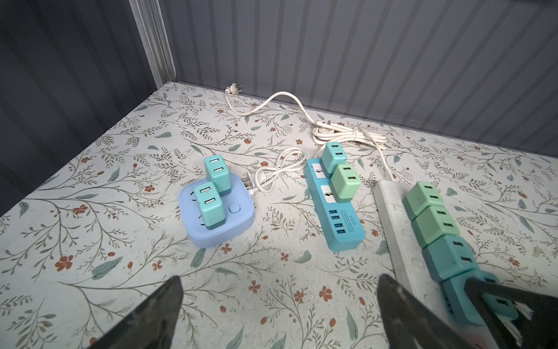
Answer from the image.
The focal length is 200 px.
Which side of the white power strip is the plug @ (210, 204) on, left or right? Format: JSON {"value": "left"}
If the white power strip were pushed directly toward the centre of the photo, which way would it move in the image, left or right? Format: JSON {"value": "left"}
